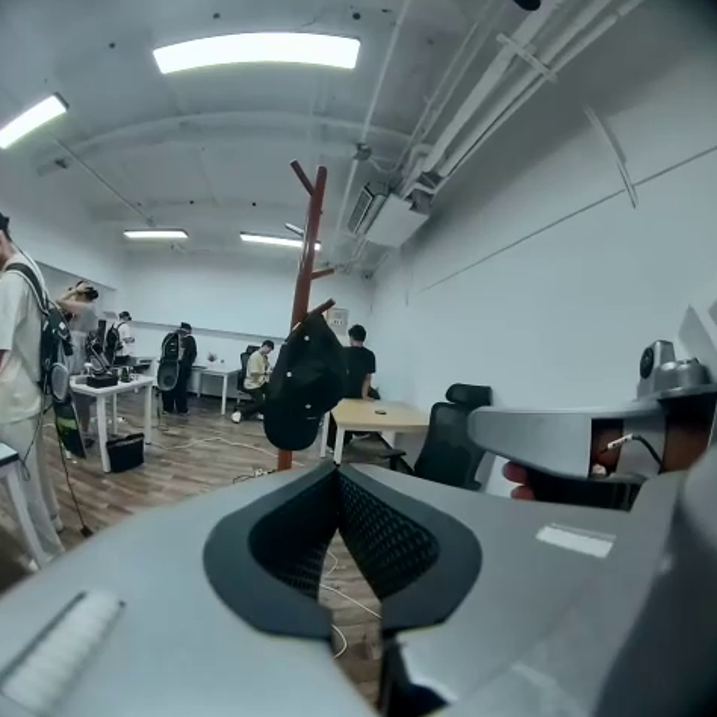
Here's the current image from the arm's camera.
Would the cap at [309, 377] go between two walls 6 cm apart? no
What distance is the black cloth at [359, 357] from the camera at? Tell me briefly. Somewhere near 261 cm.
